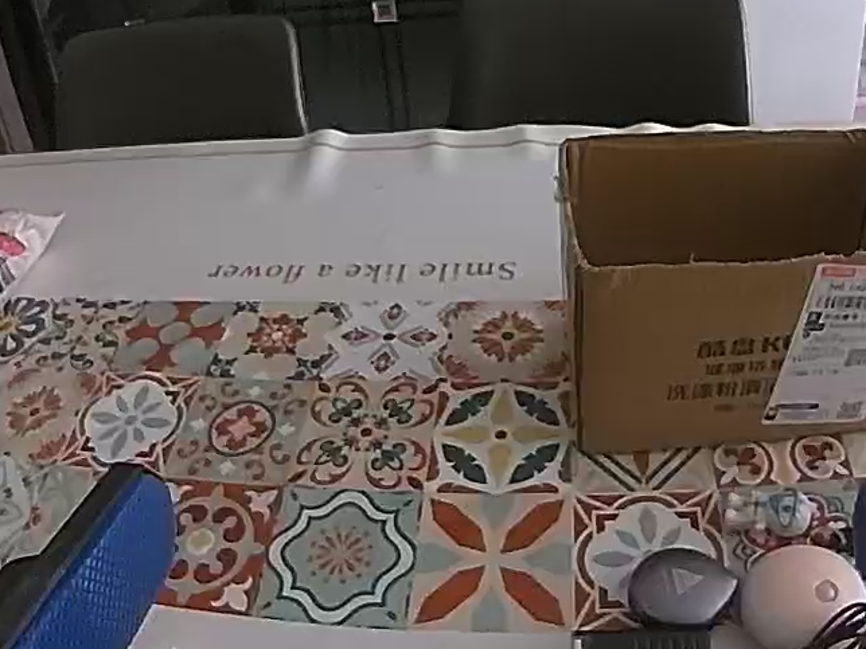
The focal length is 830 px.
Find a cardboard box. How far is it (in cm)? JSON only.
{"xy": [759, 282], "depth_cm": 43.3}
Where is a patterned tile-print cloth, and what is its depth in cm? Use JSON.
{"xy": [362, 464], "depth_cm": 52.3}
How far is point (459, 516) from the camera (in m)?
0.485
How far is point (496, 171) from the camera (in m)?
0.833
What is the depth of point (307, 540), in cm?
47.1
